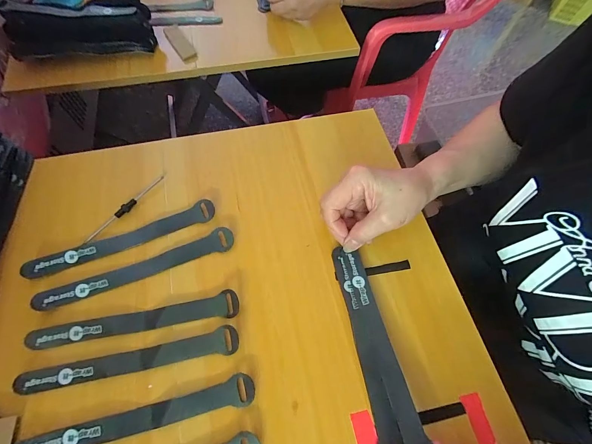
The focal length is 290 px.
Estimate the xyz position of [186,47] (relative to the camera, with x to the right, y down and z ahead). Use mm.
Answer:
(-190, -302, 510)

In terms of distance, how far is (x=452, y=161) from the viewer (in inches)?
12.60

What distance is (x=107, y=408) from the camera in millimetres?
256

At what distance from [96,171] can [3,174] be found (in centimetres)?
8.9

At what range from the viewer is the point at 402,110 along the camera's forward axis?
1.259 m

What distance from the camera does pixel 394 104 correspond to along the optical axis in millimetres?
1250

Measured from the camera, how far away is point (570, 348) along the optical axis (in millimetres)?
254

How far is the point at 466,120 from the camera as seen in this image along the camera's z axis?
119.6 cm

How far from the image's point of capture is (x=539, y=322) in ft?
0.921

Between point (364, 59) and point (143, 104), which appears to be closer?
point (364, 59)

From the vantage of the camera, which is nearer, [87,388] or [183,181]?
[87,388]

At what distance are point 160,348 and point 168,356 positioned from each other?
0.011 meters

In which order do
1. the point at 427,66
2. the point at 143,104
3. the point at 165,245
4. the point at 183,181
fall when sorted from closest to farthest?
the point at 165,245 < the point at 183,181 < the point at 427,66 < the point at 143,104

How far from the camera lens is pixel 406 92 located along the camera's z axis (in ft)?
2.832

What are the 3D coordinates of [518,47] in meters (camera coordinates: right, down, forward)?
(1.168, -0.918, 1.546)

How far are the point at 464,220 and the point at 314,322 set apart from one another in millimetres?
263

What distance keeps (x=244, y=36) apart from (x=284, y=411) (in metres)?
0.641

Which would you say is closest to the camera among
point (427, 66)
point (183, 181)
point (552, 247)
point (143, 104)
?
point (552, 247)

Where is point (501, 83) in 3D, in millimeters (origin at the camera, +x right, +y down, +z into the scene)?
(963, -649, 1380)

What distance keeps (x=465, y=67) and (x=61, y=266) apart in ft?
5.717

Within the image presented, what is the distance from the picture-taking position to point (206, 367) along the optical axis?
0.272 metres

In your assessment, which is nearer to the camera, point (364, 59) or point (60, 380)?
point (60, 380)

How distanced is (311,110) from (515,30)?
1555 mm
